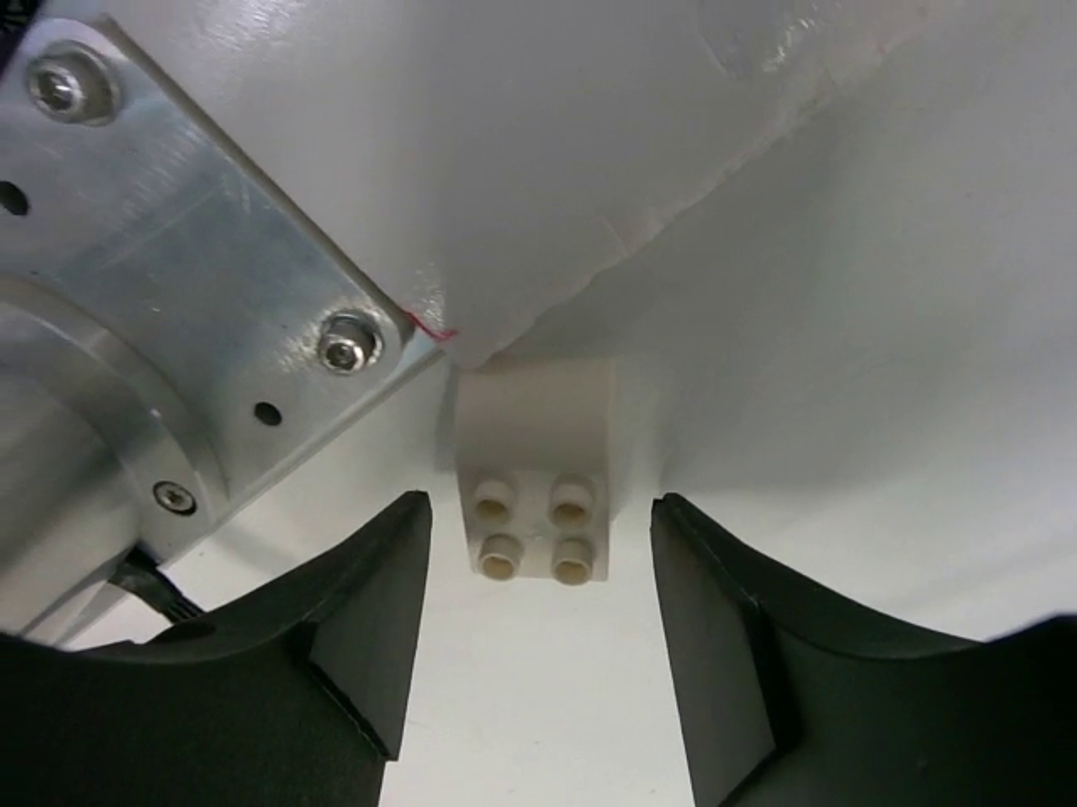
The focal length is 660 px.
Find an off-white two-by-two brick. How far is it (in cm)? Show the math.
Location: (539, 446)
Edge pixels: (532, 365), (532, 577)
Apparent size = 577 - 365 = 212 px
True size ≈ 4.7 cm
Distance from the camera = focal length × true size / apparent size = 660 × 4.7 / 212 = 14.6 cm
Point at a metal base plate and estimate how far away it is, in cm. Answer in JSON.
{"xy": [202, 303], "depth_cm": 10.2}
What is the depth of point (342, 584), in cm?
9.2
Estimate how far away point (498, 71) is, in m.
0.104
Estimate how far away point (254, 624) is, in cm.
7.8
